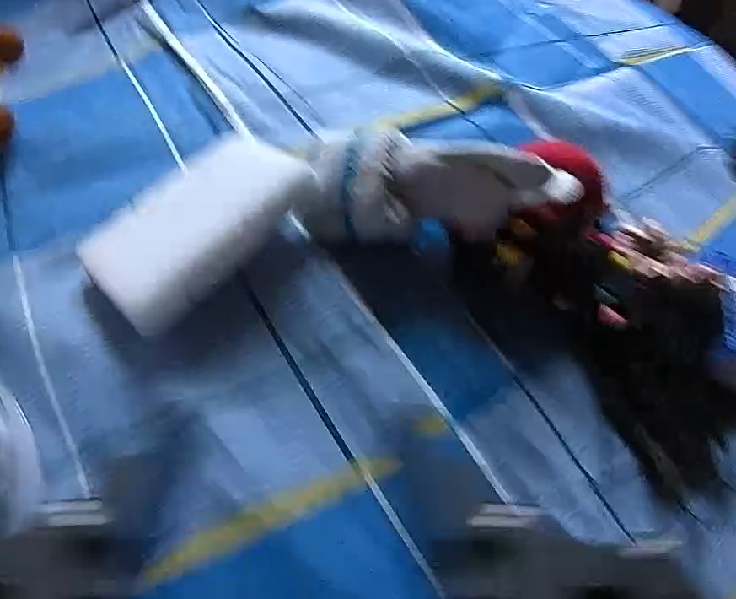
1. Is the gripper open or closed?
The gripper looks open, with its two dark fingers apart.
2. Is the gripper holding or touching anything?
No, it doesn't appear to be holding or touching any of the objects.
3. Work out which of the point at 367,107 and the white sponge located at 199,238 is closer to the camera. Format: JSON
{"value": "white sponge located at 199,238"}
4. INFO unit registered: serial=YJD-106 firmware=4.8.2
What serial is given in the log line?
The serial is YJD-106.
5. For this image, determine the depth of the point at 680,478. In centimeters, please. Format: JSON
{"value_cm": 18.9}
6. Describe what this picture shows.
A blurry view of a blue checked cloth with white and yellow lines, on which lie a white block, a whitish bundle, something round and red, and a dark tangled item with colourful bits.
